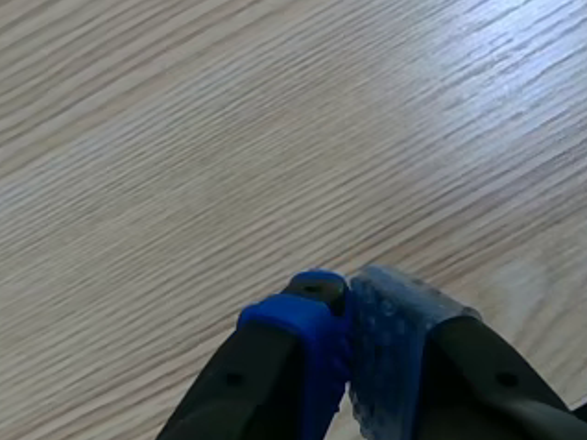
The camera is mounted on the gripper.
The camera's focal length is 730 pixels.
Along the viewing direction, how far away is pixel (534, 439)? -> 7.2 cm
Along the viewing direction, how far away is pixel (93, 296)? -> 18.3 cm
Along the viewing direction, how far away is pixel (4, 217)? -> 19.5 cm
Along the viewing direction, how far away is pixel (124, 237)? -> 18.6 cm
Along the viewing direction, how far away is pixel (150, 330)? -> 17.7 cm
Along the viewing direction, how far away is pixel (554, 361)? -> 15.7 cm
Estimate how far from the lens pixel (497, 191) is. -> 17.2 cm
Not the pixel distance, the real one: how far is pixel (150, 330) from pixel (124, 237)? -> 2.6 cm
